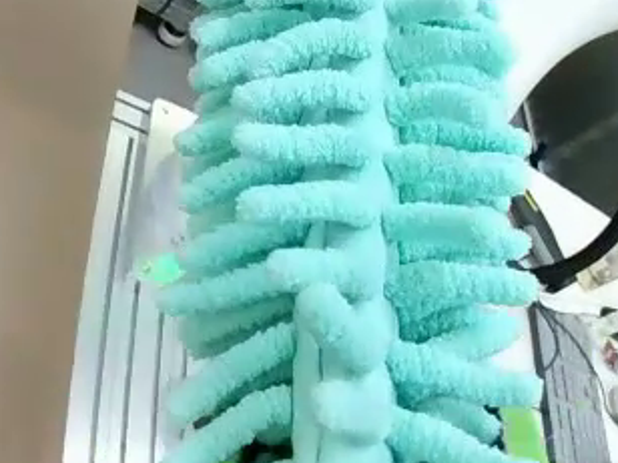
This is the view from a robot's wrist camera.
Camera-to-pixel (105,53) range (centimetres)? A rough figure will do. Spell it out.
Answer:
sixty-four centimetres
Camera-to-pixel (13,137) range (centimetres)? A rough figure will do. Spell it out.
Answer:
fifty-four centimetres
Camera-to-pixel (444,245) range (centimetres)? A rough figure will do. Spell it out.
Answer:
twelve centimetres
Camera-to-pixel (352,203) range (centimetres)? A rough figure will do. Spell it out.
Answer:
eleven centimetres
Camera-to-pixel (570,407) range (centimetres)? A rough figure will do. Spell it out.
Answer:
ninety-one centimetres
